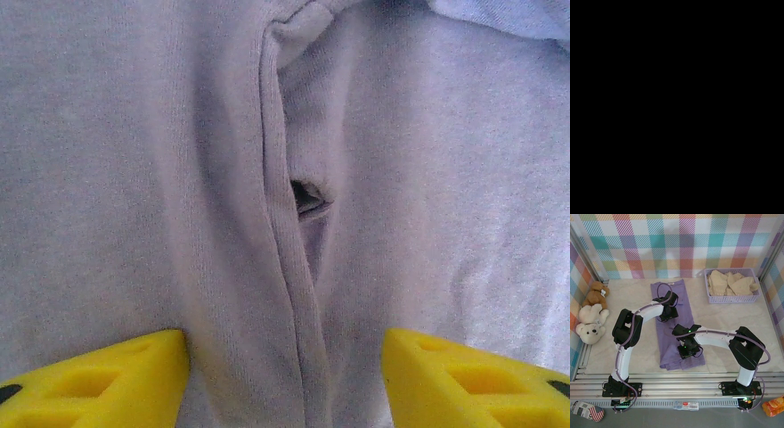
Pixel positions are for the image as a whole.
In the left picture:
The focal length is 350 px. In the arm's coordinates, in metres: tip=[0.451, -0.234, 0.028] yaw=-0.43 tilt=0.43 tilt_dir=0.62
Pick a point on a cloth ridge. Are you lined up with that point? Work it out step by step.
Cloth ridge: pixel (285, 250)
Where the gripper would land: (278, 340)
Offset right in the image: about 0.002 m
Offset up in the image: about 0.025 m
Image right, in the arm's axes = (cos(yaw), sin(yaw)) = (cos(-0.43), sin(-0.43)) = (0.909, -0.417)
Image up, in the arm's axes = (-sin(yaw), cos(yaw)) = (0.417, 0.909)
Move = offset right * image right + offset up * image up = 0.002 * (0.909, -0.417) + 0.025 * (0.417, 0.909) = (0.012, 0.022) m
Goal = tip + move = (0.451, -0.234) + (0.012, 0.022) = (0.463, -0.212) m
Length of the move = sqrt(0.012^2 + 0.022^2) = 0.025 m
Lined up (within 0.02 m)? 0.025 >= 0.02, so no
